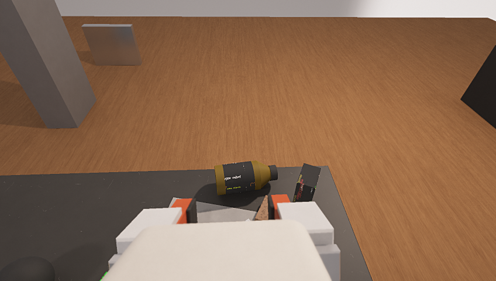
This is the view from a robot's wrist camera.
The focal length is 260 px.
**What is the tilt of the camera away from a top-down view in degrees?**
48°

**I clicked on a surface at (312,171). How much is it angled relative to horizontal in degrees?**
0°

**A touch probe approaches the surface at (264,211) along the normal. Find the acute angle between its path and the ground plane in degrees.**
90°

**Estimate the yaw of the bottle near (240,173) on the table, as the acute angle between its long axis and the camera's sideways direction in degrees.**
11°

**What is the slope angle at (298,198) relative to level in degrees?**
90°

